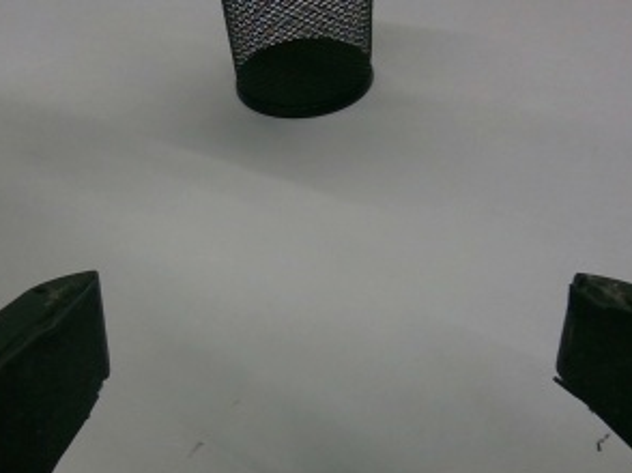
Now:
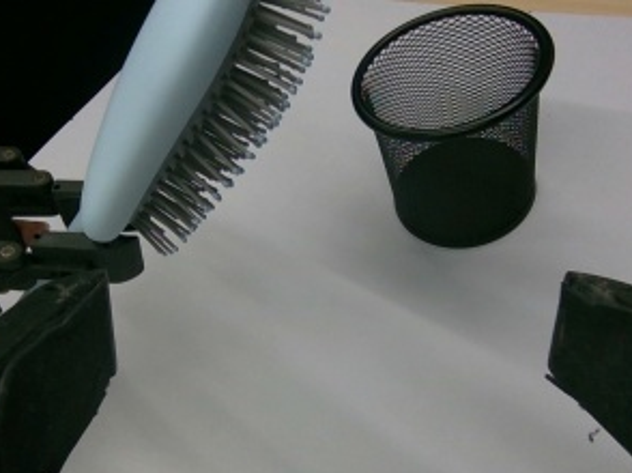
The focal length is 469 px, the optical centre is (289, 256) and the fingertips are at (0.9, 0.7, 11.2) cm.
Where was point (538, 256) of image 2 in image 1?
[383, 131]
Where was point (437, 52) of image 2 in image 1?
out of view
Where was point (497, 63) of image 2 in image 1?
out of view
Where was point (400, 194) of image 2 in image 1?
[244, 66]
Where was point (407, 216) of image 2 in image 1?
[247, 85]
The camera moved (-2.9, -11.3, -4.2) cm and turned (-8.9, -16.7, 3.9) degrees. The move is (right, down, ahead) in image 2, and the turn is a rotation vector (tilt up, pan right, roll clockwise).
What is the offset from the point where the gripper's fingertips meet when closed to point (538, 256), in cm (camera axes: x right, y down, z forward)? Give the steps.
Same point in image 1: (383, 131)
Lens distortion: small
Corrected for the turn = (383, 131) rotated by (8.9, 16.7, -3.9) degrees = (537, 17)
Disparity in y = 17 - 256 = -239 px
Pixels from centre = 17 - 256 = -239 px
Depth = (focal length * move down - pixels from centre * move ahead) / disparity = (469 * (-11.3) - (-239) * (-4.2)) / (-239) = (-5299.7 - 1003.8) / (-239) = -6303.5 / (-239) = 26.4 cm
Right of the camera = (x - centre x) * depth / focal length = (538 - 289) * 26.4 / 469 = 14.0 cm
Down from the camera = (y - centre y) * depth / focal length = (256 - 256) * 26.4 / 469 = 0.0 cm
From the fingertips = (right, down, depth) - fingertips = (14.0, 0.0, 26.4) - (0.9, 0.7, 11.2) = (13.1, -0.7, 15.2) cm
Would the fingertips close on that exact spot? no
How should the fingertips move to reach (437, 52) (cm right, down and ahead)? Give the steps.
Same point in image 1: out of view, so can't triangulate
Depth by eye ≈ 25.5 cm
Right of the camera = (x - centre x) * depth / focal length = (437 - 289) * 25.5 / 469 = 8.0 cm
Down from the camera = (y - centre y) * depth / focal length = (52 - 256) * 25.5 / 469 = -11.1 cm
From the fingertips = (right, down, depth) - fingertips = (8.0, -11.1, 25.5) - (0.9, 0.7, 11.2) = (7.1, -11.8, 14.3) cm
Would the fingertips close on that exact spot? no
